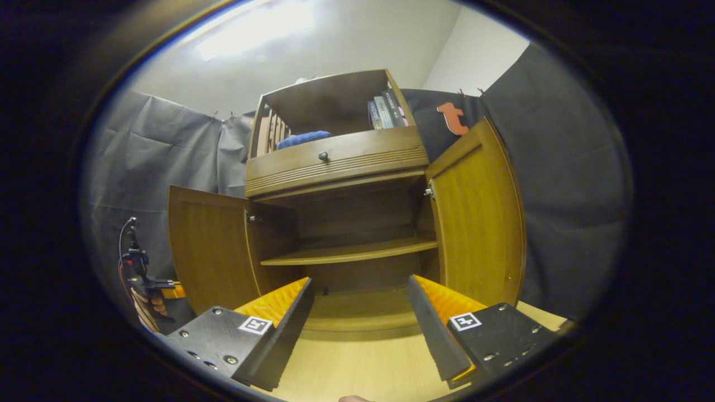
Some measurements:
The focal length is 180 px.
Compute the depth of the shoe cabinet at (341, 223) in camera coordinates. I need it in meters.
approx. 0.746 meters
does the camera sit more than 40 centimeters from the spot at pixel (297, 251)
yes
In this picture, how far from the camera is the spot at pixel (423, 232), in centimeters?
approx. 57.8 centimeters
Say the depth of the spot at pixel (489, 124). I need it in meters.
approx. 0.158 meters
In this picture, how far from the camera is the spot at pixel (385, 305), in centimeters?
approx. 55.5 centimeters
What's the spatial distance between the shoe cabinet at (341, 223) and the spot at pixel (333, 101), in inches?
approx. 24.9 inches
